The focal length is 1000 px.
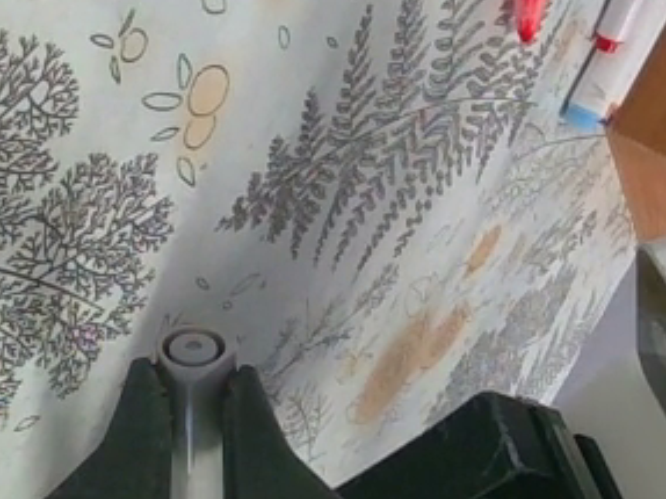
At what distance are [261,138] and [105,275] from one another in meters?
0.043

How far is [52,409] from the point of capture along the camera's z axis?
0.590 ft

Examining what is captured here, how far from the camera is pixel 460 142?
0.291 metres

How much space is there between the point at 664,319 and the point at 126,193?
98 mm

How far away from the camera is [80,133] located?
14.8 centimetres

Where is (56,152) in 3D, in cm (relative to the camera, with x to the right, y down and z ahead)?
(-4.2, -1.5, 14.6)

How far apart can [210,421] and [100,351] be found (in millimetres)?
73

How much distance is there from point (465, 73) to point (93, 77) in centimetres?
14.2

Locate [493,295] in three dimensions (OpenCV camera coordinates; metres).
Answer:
(0.063, 0.019, 0.415)

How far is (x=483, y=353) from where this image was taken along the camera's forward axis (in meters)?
0.453

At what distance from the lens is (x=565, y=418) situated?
22.0 centimetres

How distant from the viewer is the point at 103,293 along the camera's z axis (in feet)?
0.575

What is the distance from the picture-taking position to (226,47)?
0.554 ft

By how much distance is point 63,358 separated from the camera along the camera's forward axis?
174mm

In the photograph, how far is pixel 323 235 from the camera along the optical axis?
0.795 feet

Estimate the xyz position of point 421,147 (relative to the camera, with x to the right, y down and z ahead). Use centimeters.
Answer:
(2.2, -2.7, 26.7)

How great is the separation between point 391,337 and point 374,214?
0.076m

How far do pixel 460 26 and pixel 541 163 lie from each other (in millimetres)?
136
